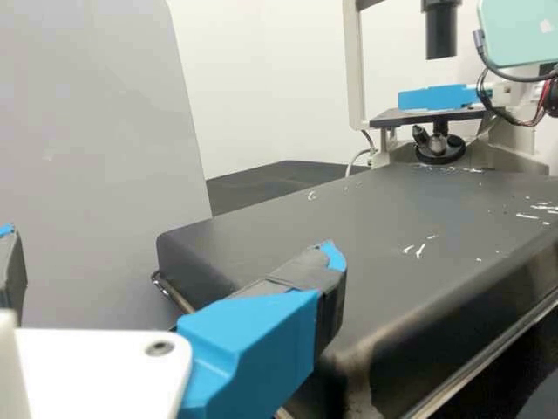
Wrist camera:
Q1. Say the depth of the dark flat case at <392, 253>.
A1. It's about 9.9 in away.

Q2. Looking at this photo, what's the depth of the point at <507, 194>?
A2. That's 13.1 in.

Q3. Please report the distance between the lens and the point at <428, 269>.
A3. About 9.0 in.

